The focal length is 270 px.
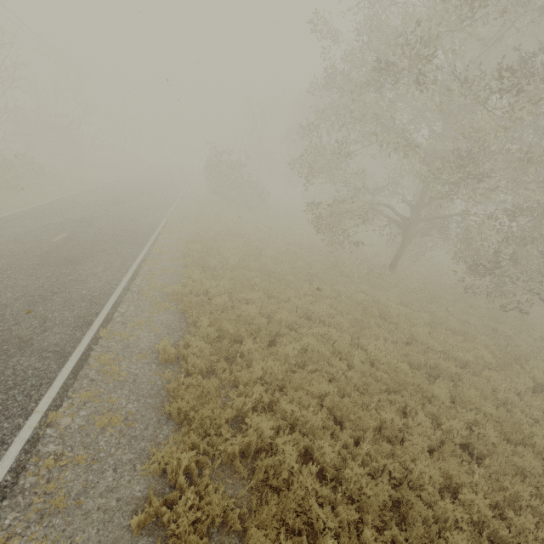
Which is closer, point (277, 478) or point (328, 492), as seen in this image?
point (328, 492)

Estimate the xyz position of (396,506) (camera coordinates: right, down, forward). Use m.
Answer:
(2.36, 4.43, 5.15)

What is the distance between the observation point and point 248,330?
9.09 m

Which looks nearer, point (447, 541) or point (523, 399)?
point (447, 541)

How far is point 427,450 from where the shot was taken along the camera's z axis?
6.39m

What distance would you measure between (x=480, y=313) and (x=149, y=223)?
65.0 feet

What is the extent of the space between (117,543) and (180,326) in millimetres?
5248

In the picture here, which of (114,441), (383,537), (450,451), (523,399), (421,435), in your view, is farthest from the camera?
(523,399)

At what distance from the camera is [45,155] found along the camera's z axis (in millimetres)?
32656

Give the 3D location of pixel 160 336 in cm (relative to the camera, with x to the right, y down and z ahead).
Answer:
(-328, 188, 798)

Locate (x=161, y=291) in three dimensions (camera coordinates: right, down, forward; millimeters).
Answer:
(-4221, 728, 10352)

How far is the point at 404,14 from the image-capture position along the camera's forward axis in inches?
530

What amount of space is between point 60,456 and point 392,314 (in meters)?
11.8

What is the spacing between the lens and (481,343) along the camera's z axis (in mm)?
10992

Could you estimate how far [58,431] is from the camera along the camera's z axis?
16.4ft

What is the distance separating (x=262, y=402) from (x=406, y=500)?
336cm

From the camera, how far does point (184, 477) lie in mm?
4734

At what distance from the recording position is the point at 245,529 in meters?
4.31

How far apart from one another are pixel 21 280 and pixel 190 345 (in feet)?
20.3

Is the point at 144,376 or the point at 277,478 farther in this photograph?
the point at 144,376

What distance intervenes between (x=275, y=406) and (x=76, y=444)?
3888 millimetres

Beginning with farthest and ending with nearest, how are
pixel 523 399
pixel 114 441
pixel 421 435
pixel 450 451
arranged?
pixel 523 399
pixel 421 435
pixel 450 451
pixel 114 441
